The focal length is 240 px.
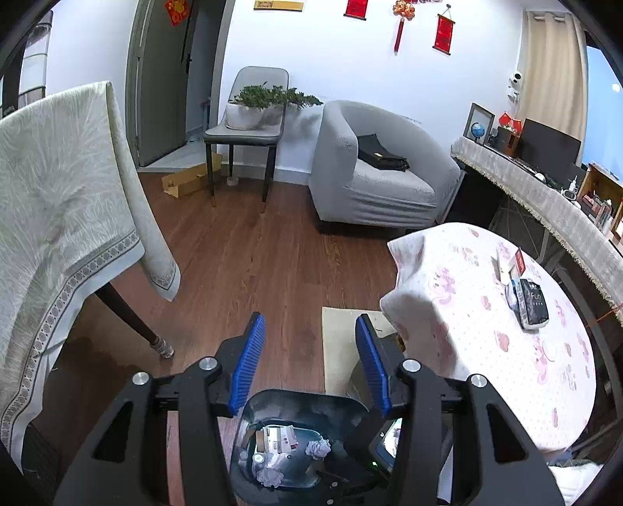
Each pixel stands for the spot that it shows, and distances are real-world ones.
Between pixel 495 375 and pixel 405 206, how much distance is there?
1.06m

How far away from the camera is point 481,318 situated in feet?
0.76

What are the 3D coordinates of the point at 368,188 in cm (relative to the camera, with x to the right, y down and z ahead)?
(26.7, -31.4, 103.0)

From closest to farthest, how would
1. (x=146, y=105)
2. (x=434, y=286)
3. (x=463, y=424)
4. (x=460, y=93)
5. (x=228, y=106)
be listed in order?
(x=463, y=424) < (x=434, y=286) < (x=228, y=106) < (x=460, y=93) < (x=146, y=105)

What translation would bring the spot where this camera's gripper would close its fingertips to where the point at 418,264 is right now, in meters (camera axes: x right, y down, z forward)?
(0.153, -0.025, 0.181)

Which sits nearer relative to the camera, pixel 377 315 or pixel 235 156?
pixel 377 315

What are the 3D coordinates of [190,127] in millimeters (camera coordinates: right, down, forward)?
(-1411, -1554, 2286)

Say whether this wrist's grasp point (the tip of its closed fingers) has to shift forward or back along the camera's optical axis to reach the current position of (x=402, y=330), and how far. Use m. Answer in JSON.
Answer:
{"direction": "forward", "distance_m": 0.167}

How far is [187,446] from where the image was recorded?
3.9 centimetres

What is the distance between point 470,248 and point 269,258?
82.1cm

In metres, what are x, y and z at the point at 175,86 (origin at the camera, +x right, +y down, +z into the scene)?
(-1.345, -1.719, 1.650)

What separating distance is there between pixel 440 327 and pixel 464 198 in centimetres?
160.4

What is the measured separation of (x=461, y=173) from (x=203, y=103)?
2.90 metres

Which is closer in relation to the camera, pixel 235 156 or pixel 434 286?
pixel 434 286

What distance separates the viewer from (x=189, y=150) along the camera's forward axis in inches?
81.74

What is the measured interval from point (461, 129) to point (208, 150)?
5.714 ft

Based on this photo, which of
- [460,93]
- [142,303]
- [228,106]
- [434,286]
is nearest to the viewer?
[434,286]

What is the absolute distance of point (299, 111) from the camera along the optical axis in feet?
4.47

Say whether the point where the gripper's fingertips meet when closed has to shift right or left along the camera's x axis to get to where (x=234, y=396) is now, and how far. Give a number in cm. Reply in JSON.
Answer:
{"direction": "left", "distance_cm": 2.3}

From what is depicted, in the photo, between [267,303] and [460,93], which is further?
[460,93]

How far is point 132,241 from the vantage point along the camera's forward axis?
0.972 ft

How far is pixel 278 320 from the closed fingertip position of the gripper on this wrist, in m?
0.70

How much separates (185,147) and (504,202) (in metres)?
3.06

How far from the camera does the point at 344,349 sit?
2.447 feet

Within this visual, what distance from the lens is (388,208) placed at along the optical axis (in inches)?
43.44

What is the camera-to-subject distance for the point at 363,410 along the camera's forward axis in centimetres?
35.5

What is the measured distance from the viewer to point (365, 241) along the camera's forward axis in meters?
1.25
